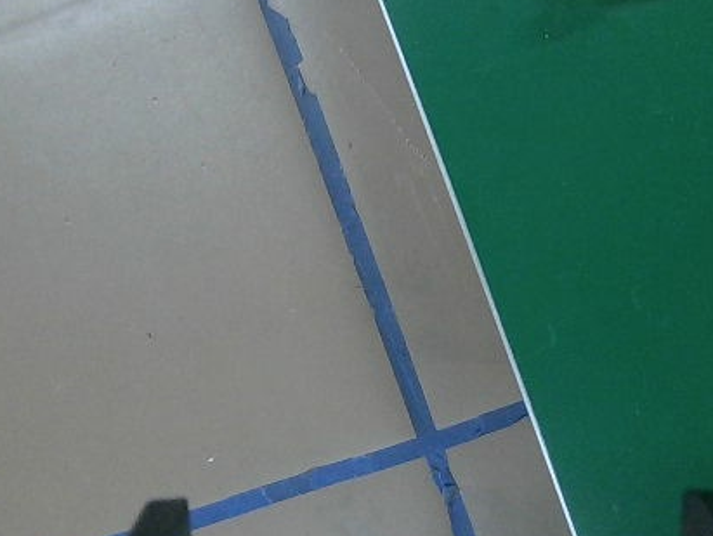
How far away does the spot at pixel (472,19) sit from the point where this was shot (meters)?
0.293 m or so.
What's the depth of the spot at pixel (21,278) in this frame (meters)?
The camera is 0.395 m from the spot at pixel (21,278).
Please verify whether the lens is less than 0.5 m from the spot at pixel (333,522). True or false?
true
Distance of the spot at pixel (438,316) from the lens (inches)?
Depth: 15.1 in.
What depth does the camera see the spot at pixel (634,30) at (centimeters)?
I'd estimate 29.0 cm.
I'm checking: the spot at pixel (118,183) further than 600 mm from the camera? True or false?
false
